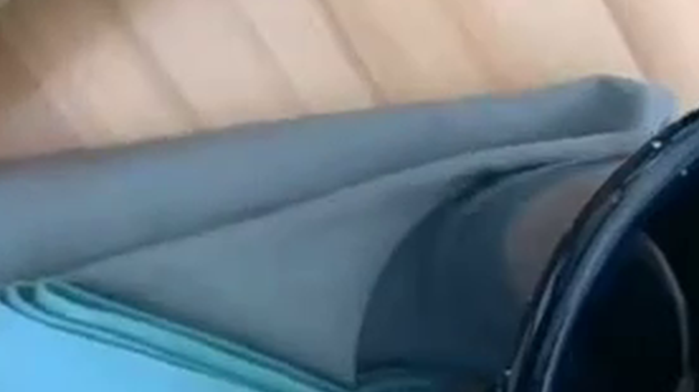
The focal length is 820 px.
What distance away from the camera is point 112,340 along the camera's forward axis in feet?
0.58

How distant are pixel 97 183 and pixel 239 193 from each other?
3.0cm

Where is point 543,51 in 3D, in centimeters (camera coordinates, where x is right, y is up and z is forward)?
(4.5, 3.3, 19.2)

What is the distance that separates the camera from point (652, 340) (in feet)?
0.58

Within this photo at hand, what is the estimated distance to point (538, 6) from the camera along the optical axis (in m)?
0.19

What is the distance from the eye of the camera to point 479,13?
0.19 meters

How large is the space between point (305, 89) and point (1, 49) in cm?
6.5

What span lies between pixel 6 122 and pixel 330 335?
0.280ft

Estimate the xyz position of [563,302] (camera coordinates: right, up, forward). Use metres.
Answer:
(0.023, -0.011, 0.087)

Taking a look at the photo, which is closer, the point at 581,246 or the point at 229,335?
the point at 581,246

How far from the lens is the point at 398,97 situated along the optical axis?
193mm

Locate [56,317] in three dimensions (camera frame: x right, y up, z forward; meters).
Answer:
(-0.060, -0.025, 0.176)

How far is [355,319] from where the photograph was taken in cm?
18.9

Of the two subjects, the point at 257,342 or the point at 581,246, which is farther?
the point at 257,342

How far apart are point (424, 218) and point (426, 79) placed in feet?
0.11

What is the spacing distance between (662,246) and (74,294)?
0.13m

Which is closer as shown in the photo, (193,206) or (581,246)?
(581,246)

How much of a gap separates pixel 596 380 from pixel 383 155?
70mm

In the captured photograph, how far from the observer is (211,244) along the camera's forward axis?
0.607ft

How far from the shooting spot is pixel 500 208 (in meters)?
0.16

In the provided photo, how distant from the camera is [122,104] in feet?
0.63
